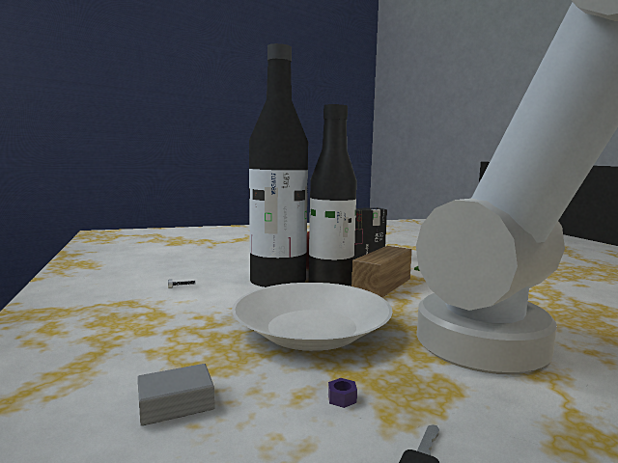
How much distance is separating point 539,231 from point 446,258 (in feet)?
0.24

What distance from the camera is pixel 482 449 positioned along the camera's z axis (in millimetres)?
247

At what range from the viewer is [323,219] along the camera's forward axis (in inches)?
20.79

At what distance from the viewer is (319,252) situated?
0.54 m

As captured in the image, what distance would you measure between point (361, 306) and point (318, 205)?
146mm

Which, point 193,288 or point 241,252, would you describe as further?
point 241,252

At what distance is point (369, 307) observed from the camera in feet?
1.43

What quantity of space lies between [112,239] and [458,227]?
69.5 centimetres

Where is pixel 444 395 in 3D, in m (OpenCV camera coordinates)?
(0.099, 0.120, 0.303)

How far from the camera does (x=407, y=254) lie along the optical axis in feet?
1.87

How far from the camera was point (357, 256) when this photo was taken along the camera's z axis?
2.222ft

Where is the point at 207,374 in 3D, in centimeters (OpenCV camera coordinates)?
(-7.0, 9.9, 29.7)

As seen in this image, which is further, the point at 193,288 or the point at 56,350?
the point at 193,288

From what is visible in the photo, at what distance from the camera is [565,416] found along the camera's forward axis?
278 millimetres

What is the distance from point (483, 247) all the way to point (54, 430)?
0.32 meters

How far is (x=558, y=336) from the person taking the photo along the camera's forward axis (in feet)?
1.33

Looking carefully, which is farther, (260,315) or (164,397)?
(260,315)
